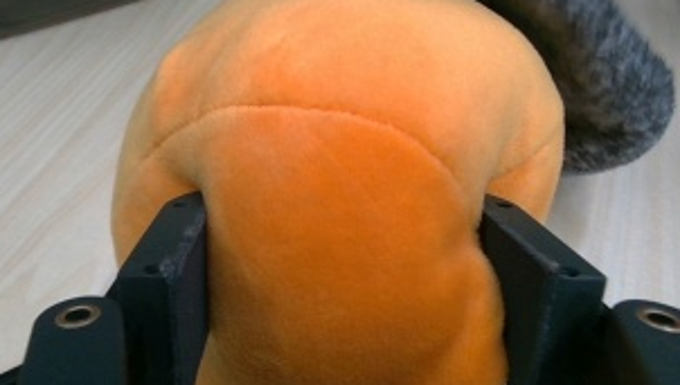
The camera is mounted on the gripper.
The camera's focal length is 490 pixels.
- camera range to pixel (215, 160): 3.2in
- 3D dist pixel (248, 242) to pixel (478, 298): 1.5in
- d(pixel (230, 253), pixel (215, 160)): 0.6in
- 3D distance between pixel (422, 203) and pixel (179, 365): 1.7in
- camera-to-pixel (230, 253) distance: 3.1in
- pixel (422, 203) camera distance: 3.0in
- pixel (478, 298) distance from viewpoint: 3.2in
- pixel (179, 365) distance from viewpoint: 2.6in
